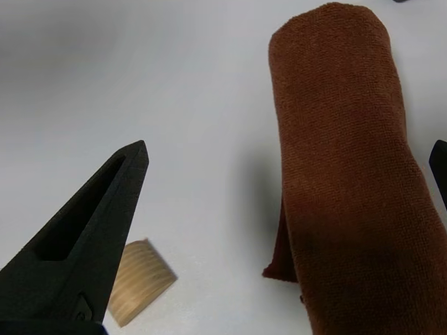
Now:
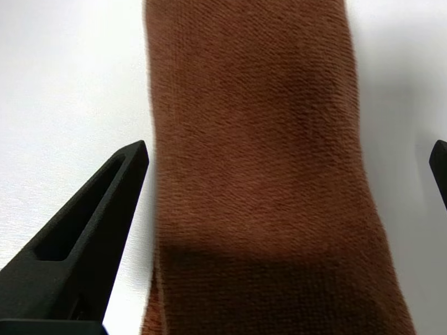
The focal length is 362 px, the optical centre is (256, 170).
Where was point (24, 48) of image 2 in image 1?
[182, 81]
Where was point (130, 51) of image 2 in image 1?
[247, 80]
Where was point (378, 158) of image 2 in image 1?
[424, 144]
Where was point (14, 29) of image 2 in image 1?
[176, 70]
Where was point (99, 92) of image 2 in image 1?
[229, 105]
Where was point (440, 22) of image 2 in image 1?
out of view
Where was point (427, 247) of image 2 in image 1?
out of view
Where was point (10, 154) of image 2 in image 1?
[176, 145]
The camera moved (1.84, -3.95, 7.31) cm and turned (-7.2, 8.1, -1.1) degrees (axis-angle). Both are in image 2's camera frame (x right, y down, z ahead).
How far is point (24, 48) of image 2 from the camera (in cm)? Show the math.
In image 1: (182, 81)
Lens distortion: small
Without the rotation = (182, 81) rotated by (7.2, -8.1, 1.1) degrees = (125, 24)
Parallax in x = 125 - 24 = 101 px
Pixels from centre = 125 - 256 = -131 px
Depth = (focal length * move right - pixels from centre * move ahead) / parallax = (362 * 1.84 - (-131) * 7.31) / 101 = (666.08 - (-957.61)) / 101 = 1623.69 / 101 = 16.1 cm
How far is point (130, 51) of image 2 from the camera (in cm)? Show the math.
In image 1: (247, 80)
Lens distortion: small
Without the rotation = (247, 80) rotated by (7.2, -8.1, 1.1) degrees = (196, 28)
Parallax in x = 196 - 130 = 66 px
Pixels from centre = 196 - 256 = -60 px
Depth = (focal length * move right - pixels from centre * move ahead) / parallax = (362 * 1.84 - (-60) * 7.31) / 66 = (666.08 - (-438.6)) / 66 = 1104.68 / 66 = 16.7 cm
